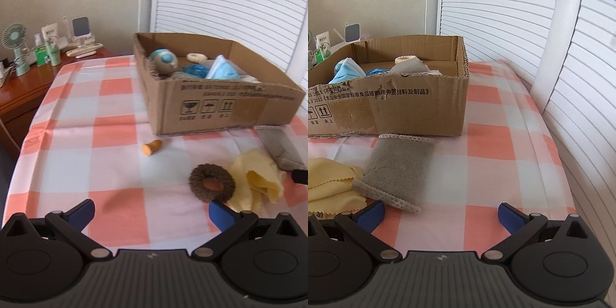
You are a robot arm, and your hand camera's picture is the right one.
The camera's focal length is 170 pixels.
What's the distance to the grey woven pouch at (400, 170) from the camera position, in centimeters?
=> Around 16.6 centimeters.
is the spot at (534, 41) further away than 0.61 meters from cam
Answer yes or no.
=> no
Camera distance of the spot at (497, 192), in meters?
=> 0.167 meters or so.
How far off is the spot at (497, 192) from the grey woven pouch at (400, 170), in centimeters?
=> I get 9.7 centimeters.
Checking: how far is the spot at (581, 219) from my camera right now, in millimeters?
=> Depth: 75 millimeters.
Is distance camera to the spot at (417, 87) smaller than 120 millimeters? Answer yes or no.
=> no
